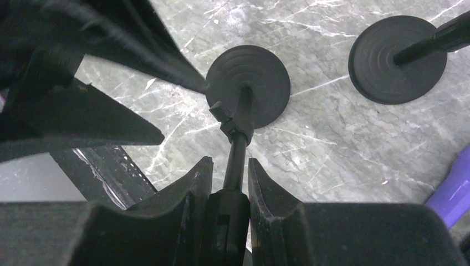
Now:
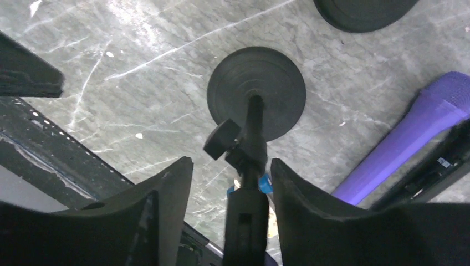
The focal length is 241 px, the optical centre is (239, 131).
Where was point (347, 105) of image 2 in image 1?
[387, 164]
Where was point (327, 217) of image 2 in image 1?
on the gripper
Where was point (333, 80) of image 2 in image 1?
[372, 142]
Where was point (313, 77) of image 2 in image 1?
[355, 139]
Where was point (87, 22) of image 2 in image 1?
[182, 92]
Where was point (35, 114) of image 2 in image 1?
[125, 158]
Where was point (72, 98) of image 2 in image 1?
[157, 147]
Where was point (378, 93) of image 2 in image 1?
[416, 155]
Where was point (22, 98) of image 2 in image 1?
[121, 145]
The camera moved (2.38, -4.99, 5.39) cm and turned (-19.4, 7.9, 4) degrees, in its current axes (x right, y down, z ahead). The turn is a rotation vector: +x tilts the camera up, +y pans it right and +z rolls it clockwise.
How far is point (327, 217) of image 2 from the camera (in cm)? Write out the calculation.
Match in image 1: it moves with the camera, so can't triangulate
Depth by eye ≈ 5.6 cm
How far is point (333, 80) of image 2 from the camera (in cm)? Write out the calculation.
Match in image 1: (372, 142)
Lens distortion: small
With the camera's turn undone = (372, 142) rotated by (19.4, -7.9, -4) degrees = (334, 52)
Shift in y = 52 − 80 = -28 px
Pixels from centre = 52 − 131 = -79 px
Depth = (focal length × move down − pixels from centre × move ahead) / shift = (241 × (-4.99) − (-79) × 5.39) / (-28) = (-1202.59 − (-425.81)) / (-28) = -776.78 / (-28) = 27.7 cm
